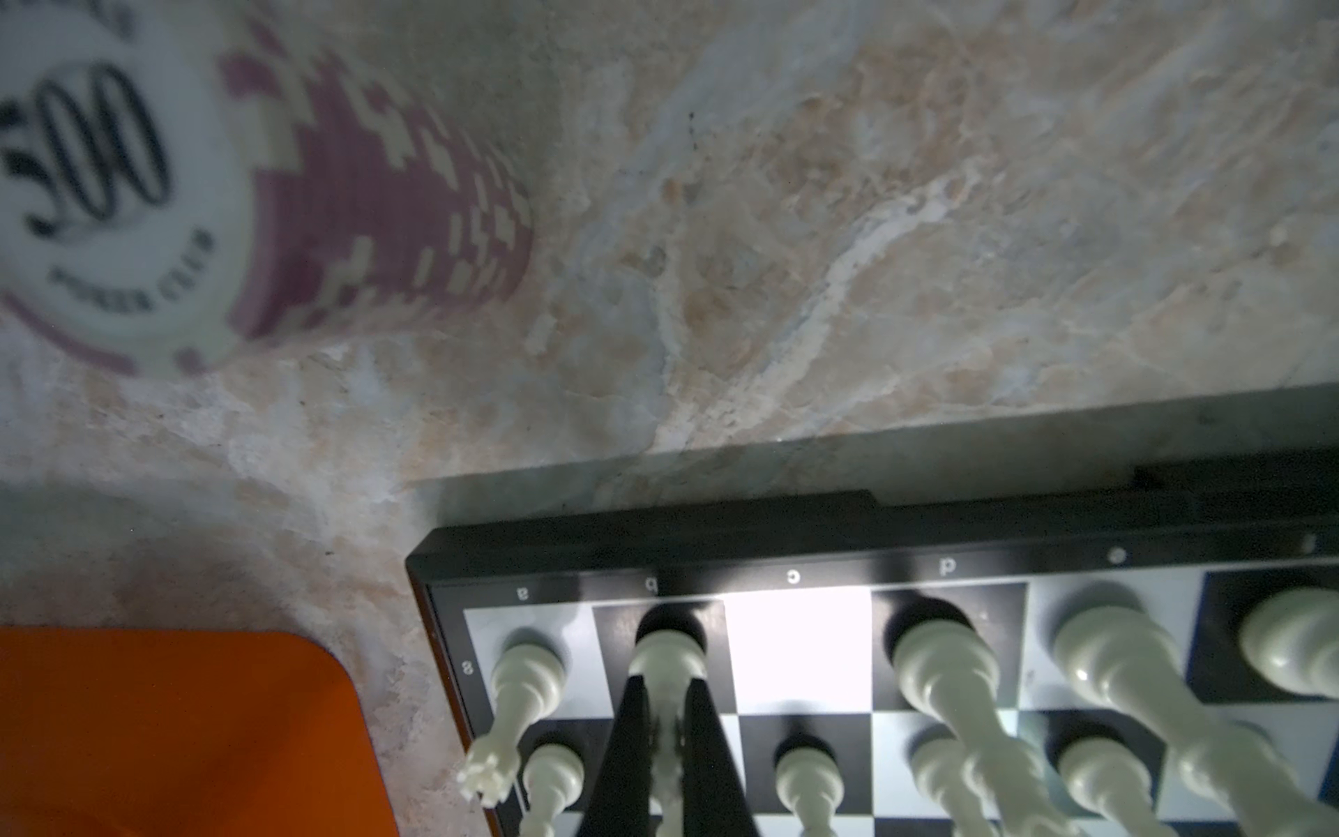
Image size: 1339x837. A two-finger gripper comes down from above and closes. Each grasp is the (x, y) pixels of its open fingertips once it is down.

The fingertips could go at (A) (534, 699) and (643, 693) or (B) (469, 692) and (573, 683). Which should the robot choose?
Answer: B

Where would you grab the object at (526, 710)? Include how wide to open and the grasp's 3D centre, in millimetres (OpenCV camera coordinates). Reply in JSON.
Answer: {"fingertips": [[458, 655], [590, 721]], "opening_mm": 35, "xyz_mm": [-32, 57, 112]}

